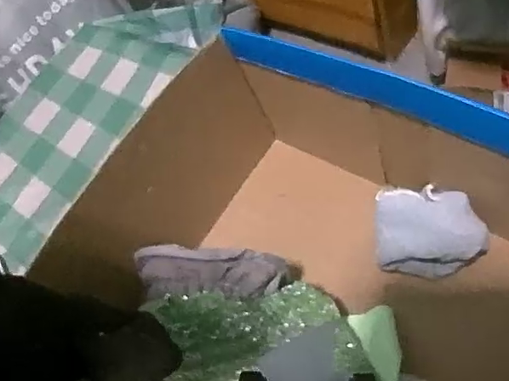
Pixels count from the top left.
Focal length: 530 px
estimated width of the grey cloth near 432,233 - 62 mm
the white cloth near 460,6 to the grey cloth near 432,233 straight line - 496 mm
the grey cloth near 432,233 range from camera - 273 mm
